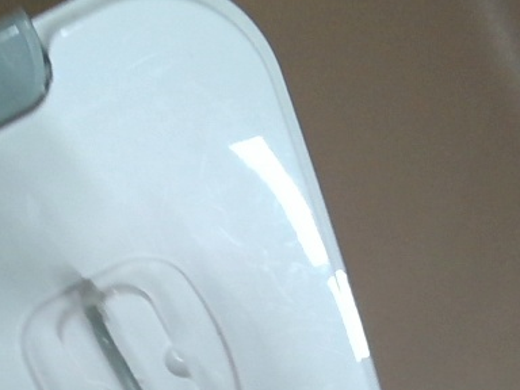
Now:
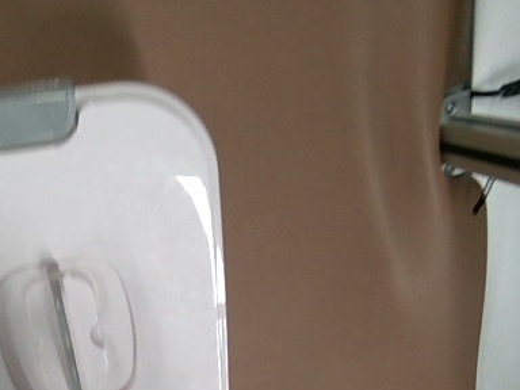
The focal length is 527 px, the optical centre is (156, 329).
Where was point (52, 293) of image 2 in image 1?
[91, 324]
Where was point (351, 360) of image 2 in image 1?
[518, 288]
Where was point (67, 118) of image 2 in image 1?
[32, 65]
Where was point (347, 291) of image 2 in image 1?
[491, 199]
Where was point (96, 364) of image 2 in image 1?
out of view
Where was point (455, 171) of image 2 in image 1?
out of view
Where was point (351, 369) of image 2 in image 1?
out of view
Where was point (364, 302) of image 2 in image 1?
out of view
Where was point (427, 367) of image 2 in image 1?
out of view
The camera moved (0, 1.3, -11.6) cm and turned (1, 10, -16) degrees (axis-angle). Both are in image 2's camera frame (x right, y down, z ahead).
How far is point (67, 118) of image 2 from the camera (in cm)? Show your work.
Same point in image 1: (32, 65)
Lens distortion: small
Corrected for the turn = (32, 65) rotated by (-1, -10, 16) degrees = (14, 27)
Shift in y = 27 - 118 = -91 px
Pixels from centre = 27 - 329 = -302 px
Depth = (focal length * move down - pixels from centre * move ahead) / shift = (527 * 1.3 - (-302) * (-11.6)) / (-91) = (685.1 - 3503.2) / (-91) = -2818.1 / (-91) = 31.0 cm
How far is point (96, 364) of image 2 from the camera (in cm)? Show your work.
Same point in image 1: out of view, so can't triangulate
Estimated depth: about 39.9 cm
